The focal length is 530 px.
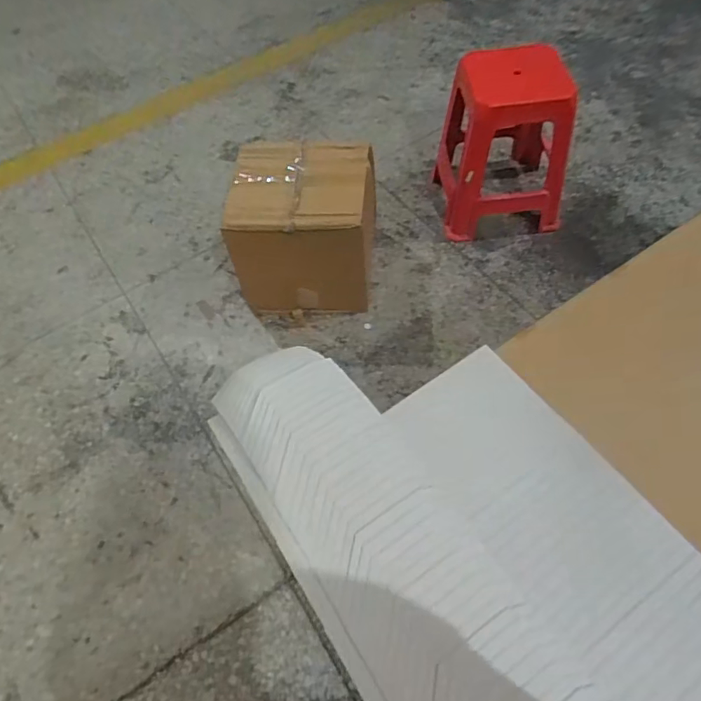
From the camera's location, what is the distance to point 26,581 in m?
1.261

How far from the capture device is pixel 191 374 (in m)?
1.543

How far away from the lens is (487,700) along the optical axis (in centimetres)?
49.4

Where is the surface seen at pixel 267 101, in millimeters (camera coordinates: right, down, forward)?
(-335, -1002, 2151)

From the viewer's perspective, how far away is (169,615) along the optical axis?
1.213 meters

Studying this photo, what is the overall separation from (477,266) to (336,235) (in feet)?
1.753

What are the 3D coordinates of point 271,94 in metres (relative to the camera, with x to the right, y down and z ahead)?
(-0.322, -1.042, 2.174)

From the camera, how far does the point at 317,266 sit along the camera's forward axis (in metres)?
1.464

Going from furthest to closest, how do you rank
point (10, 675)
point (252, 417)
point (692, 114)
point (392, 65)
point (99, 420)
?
point (392, 65)
point (692, 114)
point (99, 420)
point (10, 675)
point (252, 417)

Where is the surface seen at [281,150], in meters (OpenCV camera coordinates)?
(-0.197, -0.571, 1.522)

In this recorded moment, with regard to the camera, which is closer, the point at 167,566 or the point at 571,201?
the point at 167,566

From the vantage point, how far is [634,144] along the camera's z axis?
1881mm

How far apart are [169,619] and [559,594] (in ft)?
3.211

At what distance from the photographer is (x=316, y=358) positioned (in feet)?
2.477

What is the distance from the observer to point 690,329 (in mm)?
778

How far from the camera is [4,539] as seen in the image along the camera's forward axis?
131.4 centimetres

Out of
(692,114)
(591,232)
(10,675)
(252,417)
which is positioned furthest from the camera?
(692,114)

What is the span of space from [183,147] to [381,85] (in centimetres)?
83.6

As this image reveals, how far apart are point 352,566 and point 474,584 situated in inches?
5.05

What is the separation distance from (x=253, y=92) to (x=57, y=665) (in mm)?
2033

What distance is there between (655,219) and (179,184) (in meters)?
1.650

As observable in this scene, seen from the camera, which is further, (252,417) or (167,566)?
(167,566)

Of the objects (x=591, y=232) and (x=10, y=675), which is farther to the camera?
(x=591, y=232)
